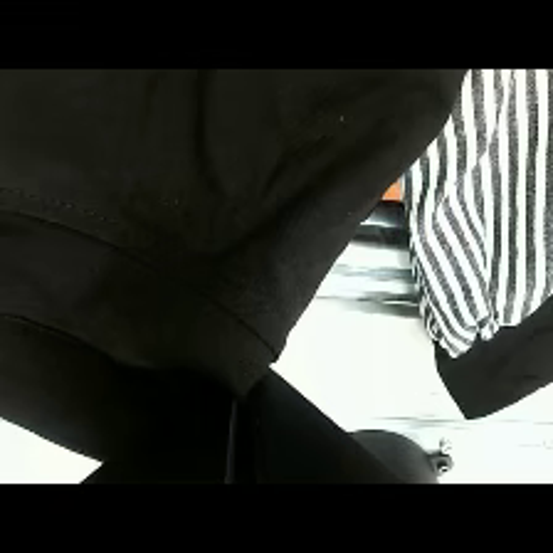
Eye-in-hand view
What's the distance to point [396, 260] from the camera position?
34.6 centimetres

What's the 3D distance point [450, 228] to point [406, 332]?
9.6 centimetres

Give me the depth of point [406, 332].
36.7 centimetres

